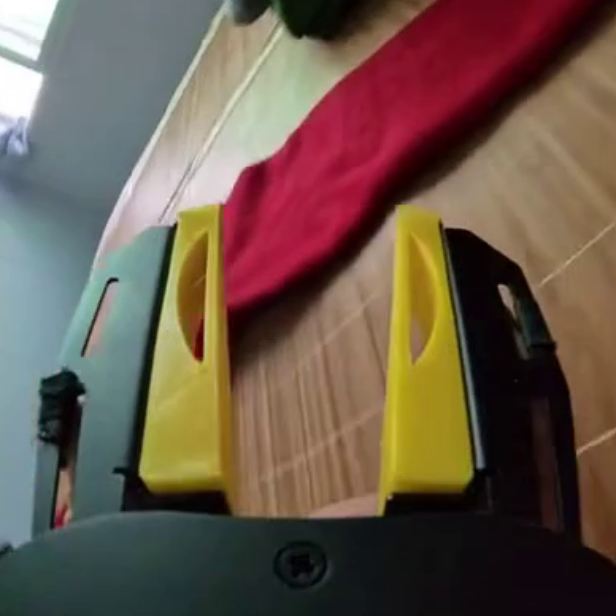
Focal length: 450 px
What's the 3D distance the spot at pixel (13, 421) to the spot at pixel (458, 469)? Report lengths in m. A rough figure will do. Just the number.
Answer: 2.2
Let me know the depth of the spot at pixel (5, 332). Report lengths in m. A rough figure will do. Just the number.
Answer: 1.8
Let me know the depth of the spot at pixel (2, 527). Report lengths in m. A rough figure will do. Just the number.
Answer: 1.5
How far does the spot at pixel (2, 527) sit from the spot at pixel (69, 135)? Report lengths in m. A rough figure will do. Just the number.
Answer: 1.9
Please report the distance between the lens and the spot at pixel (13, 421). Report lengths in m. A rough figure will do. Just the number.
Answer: 1.7
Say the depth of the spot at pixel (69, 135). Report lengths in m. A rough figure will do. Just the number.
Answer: 2.1
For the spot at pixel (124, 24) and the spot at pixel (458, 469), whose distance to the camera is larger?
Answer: spot at pixel (124, 24)
